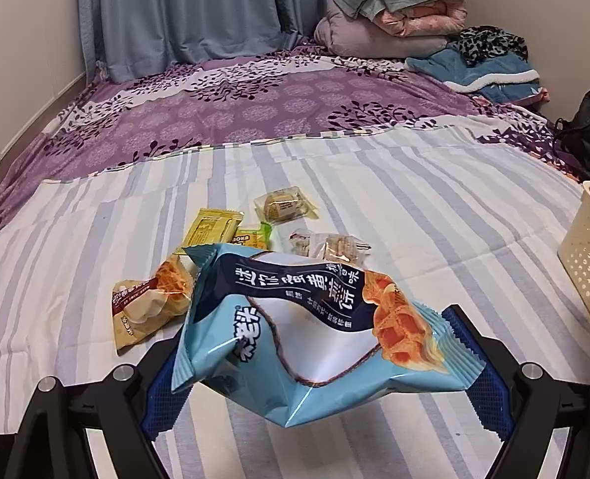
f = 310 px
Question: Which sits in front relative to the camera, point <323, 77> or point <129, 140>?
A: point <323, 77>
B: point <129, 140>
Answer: B

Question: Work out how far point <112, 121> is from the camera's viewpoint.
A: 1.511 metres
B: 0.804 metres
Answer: B

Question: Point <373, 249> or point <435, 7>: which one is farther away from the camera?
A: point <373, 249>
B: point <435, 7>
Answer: B

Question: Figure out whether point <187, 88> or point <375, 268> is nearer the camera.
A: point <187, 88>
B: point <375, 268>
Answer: B

